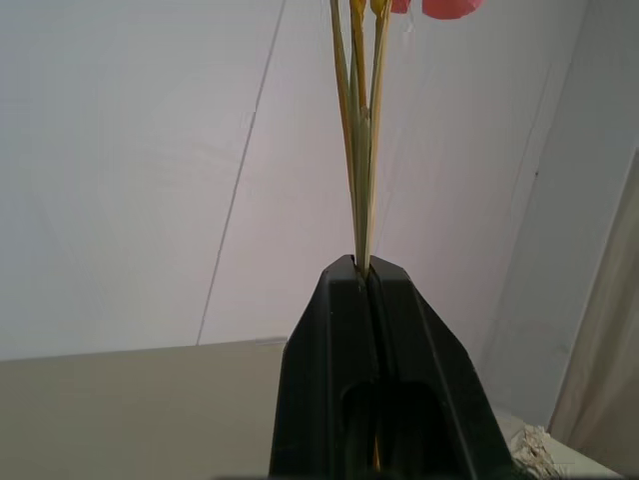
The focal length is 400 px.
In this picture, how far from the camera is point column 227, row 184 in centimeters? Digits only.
57.1
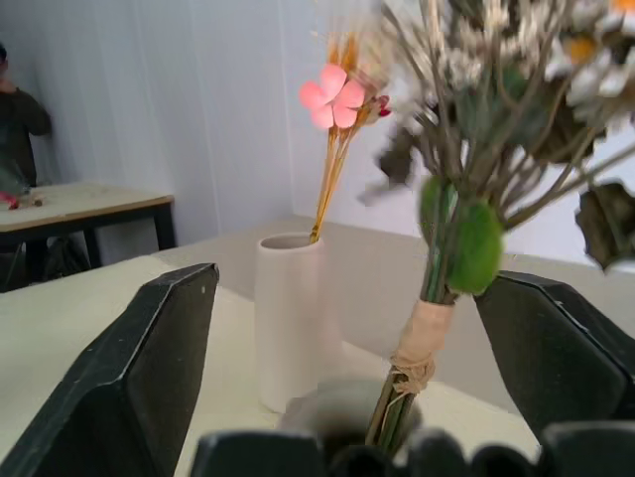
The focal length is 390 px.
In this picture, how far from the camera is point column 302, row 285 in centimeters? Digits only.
30.0
